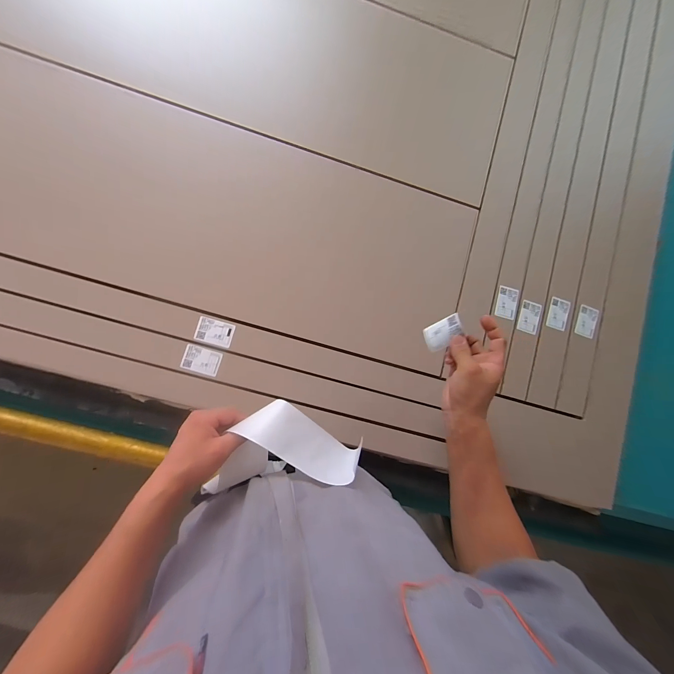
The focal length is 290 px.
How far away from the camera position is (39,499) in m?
1.175

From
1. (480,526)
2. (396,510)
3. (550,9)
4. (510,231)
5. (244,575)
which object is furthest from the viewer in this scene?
(550,9)

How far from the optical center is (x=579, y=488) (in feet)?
1.936

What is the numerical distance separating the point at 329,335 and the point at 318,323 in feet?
0.160

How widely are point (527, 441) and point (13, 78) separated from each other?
1277 mm

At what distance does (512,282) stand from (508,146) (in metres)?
0.282

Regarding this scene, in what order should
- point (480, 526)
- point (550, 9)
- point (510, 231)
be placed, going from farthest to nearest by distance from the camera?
point (550, 9) > point (510, 231) > point (480, 526)

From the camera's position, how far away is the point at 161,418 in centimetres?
50.7

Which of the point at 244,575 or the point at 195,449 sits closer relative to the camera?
the point at 244,575

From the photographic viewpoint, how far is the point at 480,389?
36.7 centimetres

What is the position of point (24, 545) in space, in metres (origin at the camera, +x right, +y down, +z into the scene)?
(-1.259, 0.840, 1.180)

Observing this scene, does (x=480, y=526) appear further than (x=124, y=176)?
No

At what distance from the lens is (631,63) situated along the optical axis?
640mm

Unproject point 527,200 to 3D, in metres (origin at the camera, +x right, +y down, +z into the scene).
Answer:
(0.375, -0.269, 0.577)

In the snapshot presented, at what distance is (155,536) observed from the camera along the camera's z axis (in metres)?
0.317

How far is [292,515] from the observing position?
301 millimetres

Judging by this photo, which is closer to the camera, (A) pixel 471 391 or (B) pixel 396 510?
(B) pixel 396 510

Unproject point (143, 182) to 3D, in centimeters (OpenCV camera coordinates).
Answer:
(-47.0, -37.6, 71.5)

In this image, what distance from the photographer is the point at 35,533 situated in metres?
1.184

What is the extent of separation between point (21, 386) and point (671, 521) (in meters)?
1.352

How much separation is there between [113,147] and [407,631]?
972mm

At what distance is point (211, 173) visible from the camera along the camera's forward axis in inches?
29.52

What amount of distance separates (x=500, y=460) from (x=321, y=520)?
0.632 meters
